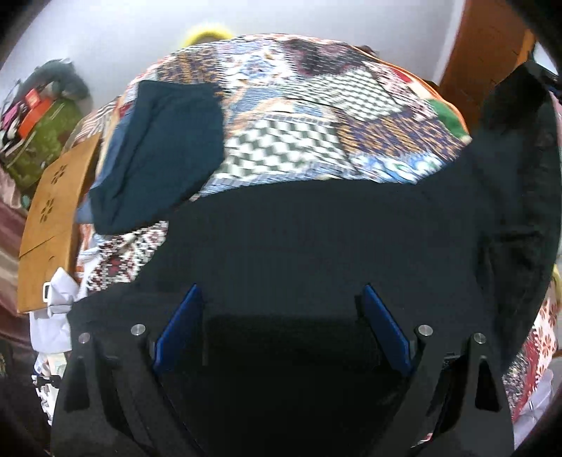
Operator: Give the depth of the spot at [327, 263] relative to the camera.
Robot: about 14 cm
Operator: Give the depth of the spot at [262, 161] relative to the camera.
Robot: about 25 cm
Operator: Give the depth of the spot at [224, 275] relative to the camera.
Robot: about 14 cm
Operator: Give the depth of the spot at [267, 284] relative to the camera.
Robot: about 13 cm
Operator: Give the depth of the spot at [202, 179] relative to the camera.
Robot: about 26 cm
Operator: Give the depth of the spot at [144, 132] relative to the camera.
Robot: about 31 cm
